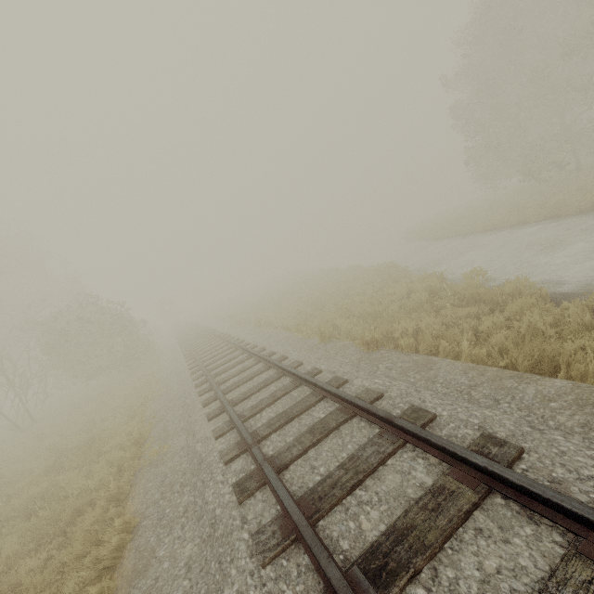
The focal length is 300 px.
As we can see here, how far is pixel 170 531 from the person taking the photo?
13.0 feet

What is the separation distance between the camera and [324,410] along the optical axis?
4.94 meters

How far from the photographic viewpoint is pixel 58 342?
663 inches

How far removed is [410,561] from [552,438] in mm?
1813

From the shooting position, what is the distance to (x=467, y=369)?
4.68 meters

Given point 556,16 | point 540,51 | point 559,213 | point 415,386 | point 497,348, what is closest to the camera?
point 415,386

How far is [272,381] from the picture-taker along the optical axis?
6.98m

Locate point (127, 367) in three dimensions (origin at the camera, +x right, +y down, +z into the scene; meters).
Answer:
(-10.48, 4.34, 18.38)

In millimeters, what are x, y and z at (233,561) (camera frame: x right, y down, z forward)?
(-640, 2668, 2990)

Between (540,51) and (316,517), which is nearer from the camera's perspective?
(316,517)

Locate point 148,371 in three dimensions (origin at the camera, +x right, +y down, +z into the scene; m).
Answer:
(-8.39, 4.23, 16.83)

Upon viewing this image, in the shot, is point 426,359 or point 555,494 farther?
point 426,359

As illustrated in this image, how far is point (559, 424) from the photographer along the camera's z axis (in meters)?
3.09

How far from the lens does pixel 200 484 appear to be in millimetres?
4551

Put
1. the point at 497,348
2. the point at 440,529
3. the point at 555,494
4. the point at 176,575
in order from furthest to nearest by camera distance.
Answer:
the point at 497,348 > the point at 176,575 > the point at 440,529 > the point at 555,494

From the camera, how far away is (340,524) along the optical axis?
287 cm

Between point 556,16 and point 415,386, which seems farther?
point 556,16

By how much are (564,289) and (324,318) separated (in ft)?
25.5

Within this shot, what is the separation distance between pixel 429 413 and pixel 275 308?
1671 cm

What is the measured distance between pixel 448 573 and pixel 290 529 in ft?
4.76

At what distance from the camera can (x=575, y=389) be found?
11.4 ft

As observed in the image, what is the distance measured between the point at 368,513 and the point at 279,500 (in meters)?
1.04

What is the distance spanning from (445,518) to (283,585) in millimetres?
1504
